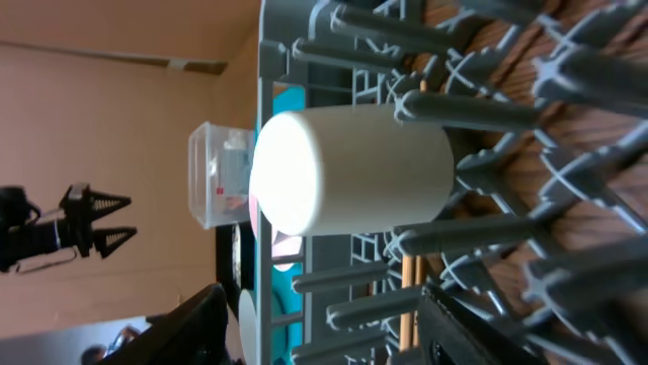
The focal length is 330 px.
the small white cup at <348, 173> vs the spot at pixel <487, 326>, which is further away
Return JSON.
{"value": "small white cup at <348, 173>"}
